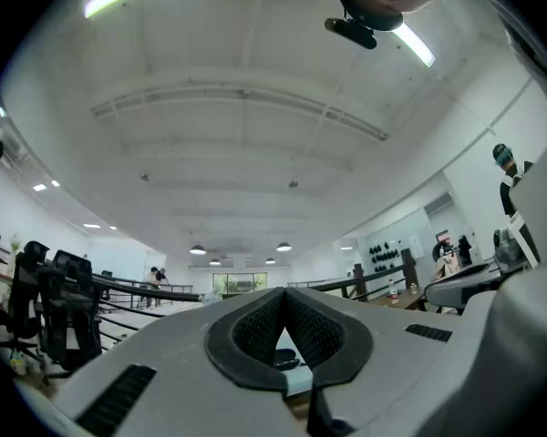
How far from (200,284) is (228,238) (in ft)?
8.874

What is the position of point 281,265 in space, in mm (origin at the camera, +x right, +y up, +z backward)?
(397, -2488, -7056)

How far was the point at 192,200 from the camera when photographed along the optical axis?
390.4 cm

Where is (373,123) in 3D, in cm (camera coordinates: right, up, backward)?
(176.1, 172.8, -182.8)

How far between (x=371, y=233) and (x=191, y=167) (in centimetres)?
602.6

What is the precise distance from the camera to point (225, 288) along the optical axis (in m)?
6.053

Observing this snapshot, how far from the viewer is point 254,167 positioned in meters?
3.100

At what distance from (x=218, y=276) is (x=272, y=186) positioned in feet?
17.159

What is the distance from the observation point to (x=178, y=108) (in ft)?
5.498

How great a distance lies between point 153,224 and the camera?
13.404 feet

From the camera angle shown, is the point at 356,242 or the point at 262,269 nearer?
the point at 356,242

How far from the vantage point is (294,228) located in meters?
5.892

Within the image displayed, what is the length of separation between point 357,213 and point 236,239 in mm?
5089

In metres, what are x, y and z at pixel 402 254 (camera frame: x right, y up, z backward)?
(2.326, -0.656, -1.871)

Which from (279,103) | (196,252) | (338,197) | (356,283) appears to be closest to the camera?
(356,283)

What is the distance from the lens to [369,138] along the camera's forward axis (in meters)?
2.324

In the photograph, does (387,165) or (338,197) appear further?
(338,197)

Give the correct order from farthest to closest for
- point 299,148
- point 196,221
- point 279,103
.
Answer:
1. point 196,221
2. point 299,148
3. point 279,103

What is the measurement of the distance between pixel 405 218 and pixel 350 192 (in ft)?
7.122

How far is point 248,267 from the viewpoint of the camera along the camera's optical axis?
6.723 metres

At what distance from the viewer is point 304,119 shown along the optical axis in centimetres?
208.9

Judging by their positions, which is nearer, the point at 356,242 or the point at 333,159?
the point at 333,159

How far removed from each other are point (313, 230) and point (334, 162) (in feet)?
8.930
